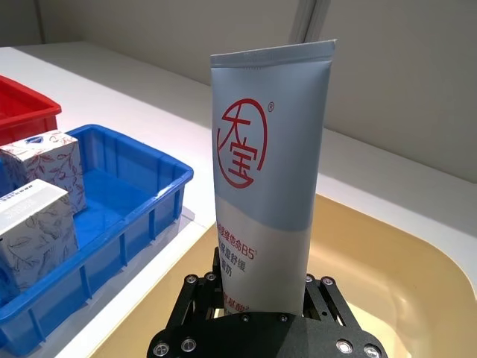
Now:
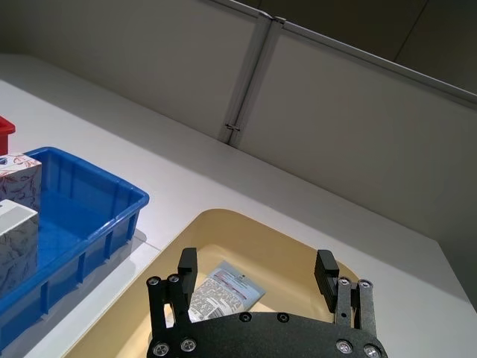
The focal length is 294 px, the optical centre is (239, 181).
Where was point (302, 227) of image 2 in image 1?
[373, 200]
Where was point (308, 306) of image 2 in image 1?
[385, 296]
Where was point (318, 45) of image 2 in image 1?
out of view
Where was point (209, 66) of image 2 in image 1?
[257, 24]
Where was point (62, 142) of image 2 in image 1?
[112, 121]
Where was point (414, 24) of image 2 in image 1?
out of view
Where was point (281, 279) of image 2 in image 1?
[350, 262]
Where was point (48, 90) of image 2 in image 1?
[99, 71]
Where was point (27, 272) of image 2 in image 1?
[67, 255]
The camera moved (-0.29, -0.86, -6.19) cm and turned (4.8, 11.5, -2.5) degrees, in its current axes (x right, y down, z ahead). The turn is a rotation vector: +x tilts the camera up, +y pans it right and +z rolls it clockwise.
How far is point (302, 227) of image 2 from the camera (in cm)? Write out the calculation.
In image 1: (373, 200)
Lens distortion: small
With the camera's turn undone = (373, 200) rotated by (-4.8, -11.5, 2.5) degrees = (306, 227)
Disparity in x = 306 - 302 = 4 px, too small to triangulate
Estimated depth: about 61.8 cm
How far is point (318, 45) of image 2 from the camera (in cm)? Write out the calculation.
In image 1: out of view, so can't triangulate
Estimated depth: about 67.2 cm
